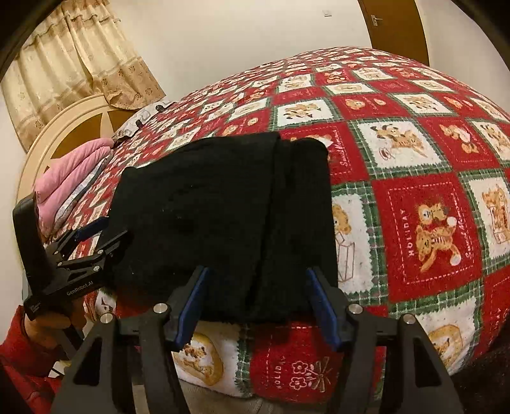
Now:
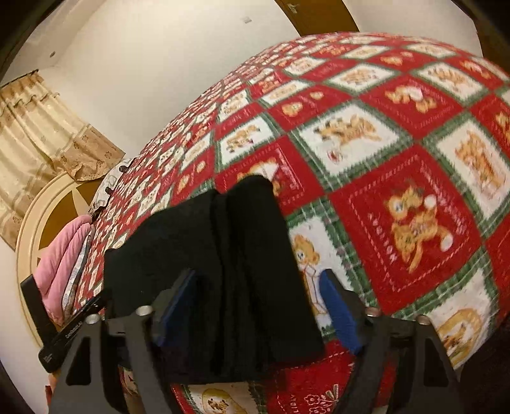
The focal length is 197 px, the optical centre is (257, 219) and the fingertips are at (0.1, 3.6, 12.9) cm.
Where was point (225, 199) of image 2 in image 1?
[290, 144]
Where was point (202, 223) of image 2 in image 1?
[260, 154]
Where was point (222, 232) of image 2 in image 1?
[276, 170]
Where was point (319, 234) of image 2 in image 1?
[355, 209]
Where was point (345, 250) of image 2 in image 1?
[374, 231]
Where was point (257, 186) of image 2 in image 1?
[316, 149]
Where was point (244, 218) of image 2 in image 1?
[297, 168]
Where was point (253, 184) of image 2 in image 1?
[313, 146]
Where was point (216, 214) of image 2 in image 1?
[276, 155]
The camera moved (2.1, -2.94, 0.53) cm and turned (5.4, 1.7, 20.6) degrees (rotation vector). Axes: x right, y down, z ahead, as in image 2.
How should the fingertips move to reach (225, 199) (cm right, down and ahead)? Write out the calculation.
Same point in image 1: (290, 144)
Lens distortion: too large to triangulate
Estimated depth ≈ 13.5 cm
Right of the camera = (x - centre x) * depth / focal length = (225 - 257) * 13.5 / 197 = -2.2 cm
Down from the camera = (y - centre y) * depth / focal length = (199 - 219) * 13.5 / 197 = -1.4 cm
From the fingertips = (right, down, depth) - fingertips = (-2.2, -1.4, 13.5) - (0.1, 3.6, 12.9) = (-2.3, -5.0, 0.6) cm
Would closing now pinch that exact spot? no
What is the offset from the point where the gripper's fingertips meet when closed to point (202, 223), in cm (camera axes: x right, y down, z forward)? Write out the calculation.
Same point in image 1: (260, 154)
Lens distortion: small
Without the rotation = (260, 154) rotated by (-5.4, -1.7, -20.6) degrees = (235, 178)
Disparity in y = 178 - 223 = -45 px
Pixels from centre = 178 - 219 = -41 px
Depth = (focal length * move down - pixels from centre * move ahead) / disparity = (197 * (-2.94) - (-41) * 0.53) / (-45) = (-579.18 - (-21.73)) / (-45) = -557.45 / (-45) = 12.4 cm
Right of the camera = (x - centre x) * depth / focal length = (202 - 257) * 12.4 / 197 = -3.5 cm
Down from the camera = (y - centre y) * depth / focal length = (223 - 219) * 12.4 / 197 = 0.3 cm
From the fingertips = (right, down, depth) - fingertips = (-3.5, 0.3, 12.4) - (0.1, 3.6, 12.9) = (-3.6, -3.3, -0.5) cm
Would closing now pinch that exact spot? no
